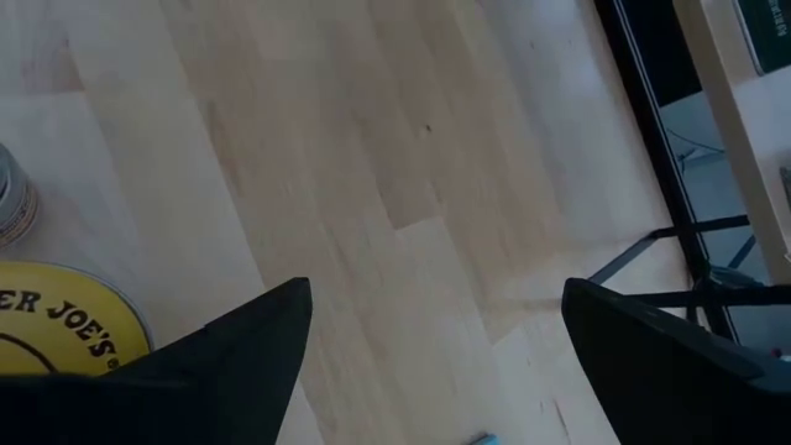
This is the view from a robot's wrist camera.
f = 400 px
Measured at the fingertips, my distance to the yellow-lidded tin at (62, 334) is 83 mm.
